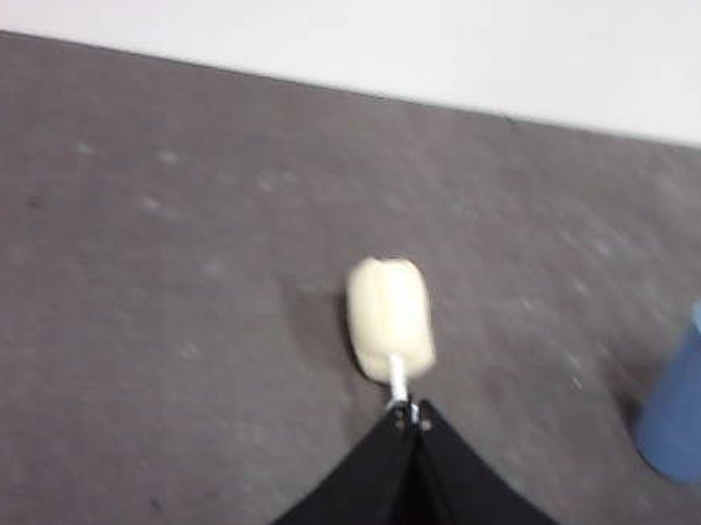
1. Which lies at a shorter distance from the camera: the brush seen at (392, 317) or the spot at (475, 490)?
spot at (475, 490)
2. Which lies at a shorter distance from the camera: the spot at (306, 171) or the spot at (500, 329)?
spot at (500, 329)
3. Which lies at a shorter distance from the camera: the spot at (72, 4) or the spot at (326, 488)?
spot at (326, 488)
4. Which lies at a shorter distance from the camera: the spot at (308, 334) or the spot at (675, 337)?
spot at (308, 334)
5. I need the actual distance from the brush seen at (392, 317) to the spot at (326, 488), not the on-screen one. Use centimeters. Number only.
36.2
